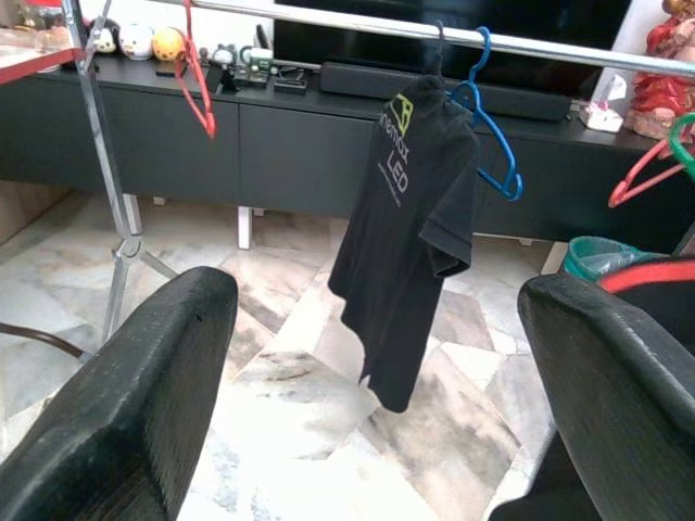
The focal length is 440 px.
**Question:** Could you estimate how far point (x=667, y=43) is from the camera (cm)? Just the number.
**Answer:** 124.6

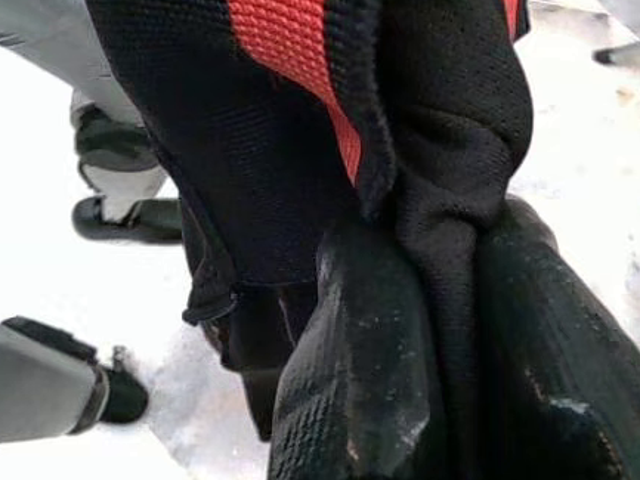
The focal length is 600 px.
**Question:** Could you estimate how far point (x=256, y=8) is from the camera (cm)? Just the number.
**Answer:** 7.3

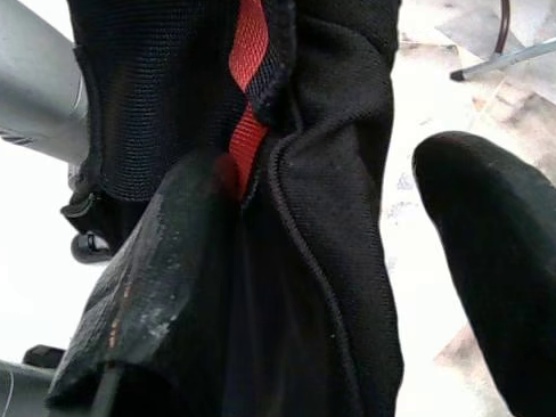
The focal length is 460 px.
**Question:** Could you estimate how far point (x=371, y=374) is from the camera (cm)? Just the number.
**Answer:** 7.2

